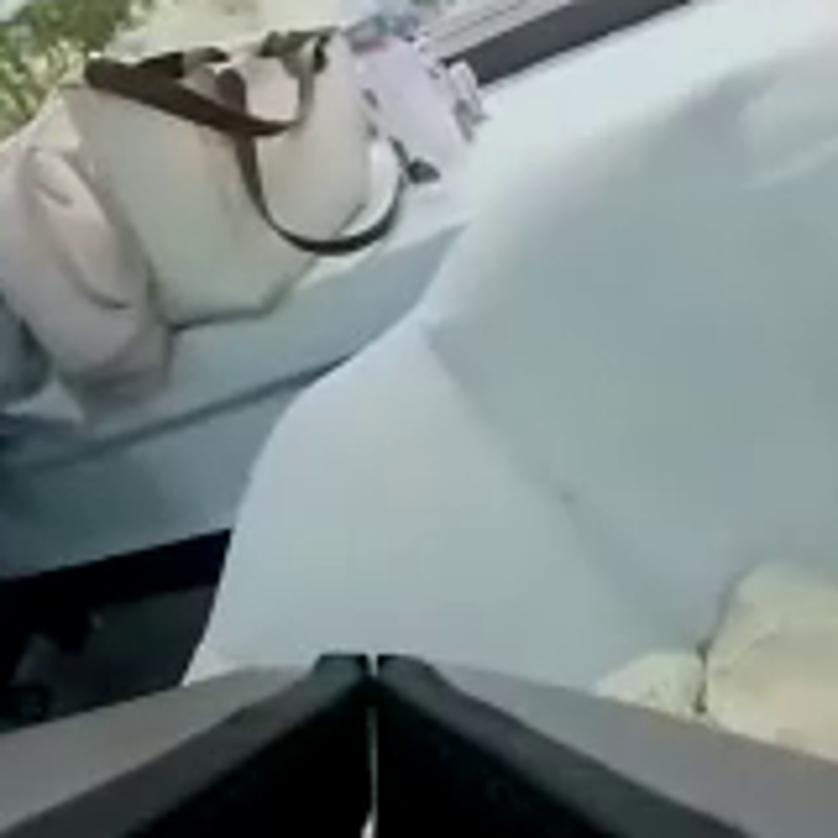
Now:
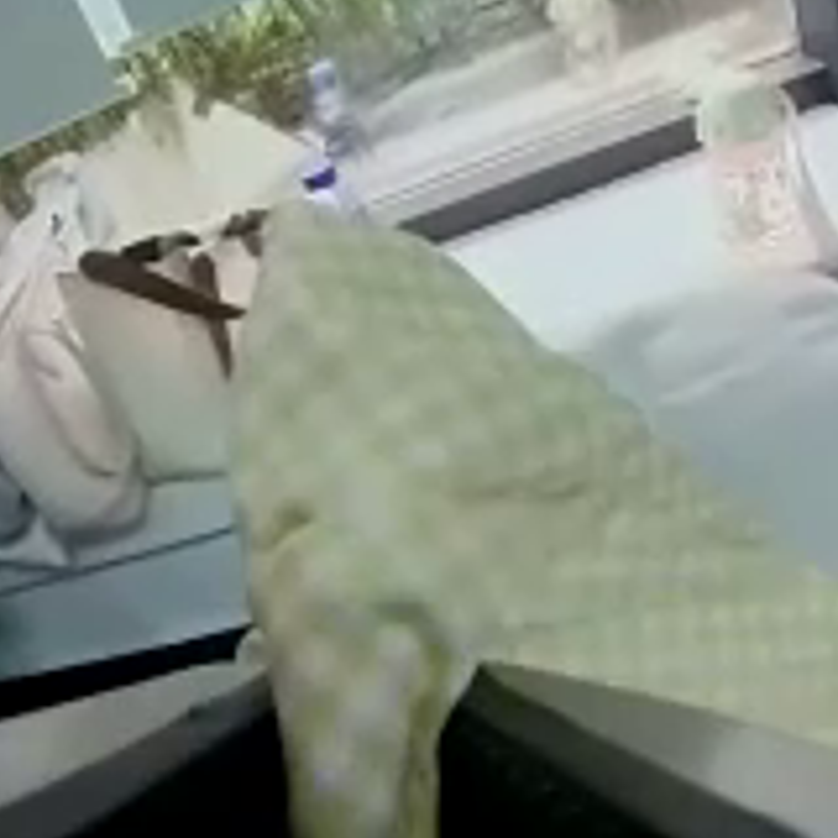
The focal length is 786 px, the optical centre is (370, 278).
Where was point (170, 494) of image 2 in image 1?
[196, 342]
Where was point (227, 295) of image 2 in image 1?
[258, 111]
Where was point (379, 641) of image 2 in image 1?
moved
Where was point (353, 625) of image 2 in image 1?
moved
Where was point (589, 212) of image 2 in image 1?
[691, 22]
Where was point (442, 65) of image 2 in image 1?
out of view
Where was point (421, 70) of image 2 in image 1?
out of view
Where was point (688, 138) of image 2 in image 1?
out of view
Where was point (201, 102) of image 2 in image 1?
out of view
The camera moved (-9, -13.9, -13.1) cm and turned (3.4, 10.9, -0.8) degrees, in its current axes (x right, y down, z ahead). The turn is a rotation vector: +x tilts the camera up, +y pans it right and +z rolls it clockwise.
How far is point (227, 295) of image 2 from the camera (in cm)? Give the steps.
Same point in image 1: (258, 111)
Lens distortion: small
Without the rotation = (258, 111) rotated by (-3.4, -10.9, 0.8) degrees = (104, 150)
Parallax in y = 150 − 295 = -145 px
Pixels from centre = 150 − 278 = -128 px
Depth = (focal length × move down − pixels from centre × move ahead) / parallax = (786 × (-13.9) − (-128) × (-13.1)) / (-145) = (-10925.4 − 1676.8) / (-145) = -12602.2 / (-145) = 86.9 cm
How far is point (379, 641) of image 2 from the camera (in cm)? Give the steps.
Same point in image 1: it moved, so can't triangulate
Depth ≈ 9.1 cm
